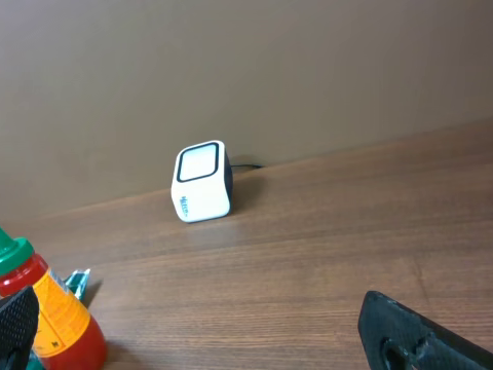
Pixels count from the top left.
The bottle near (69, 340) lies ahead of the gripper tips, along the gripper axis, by 0.147 m.
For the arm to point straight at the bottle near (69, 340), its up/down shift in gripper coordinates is 0.190 m down.
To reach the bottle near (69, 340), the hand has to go left.
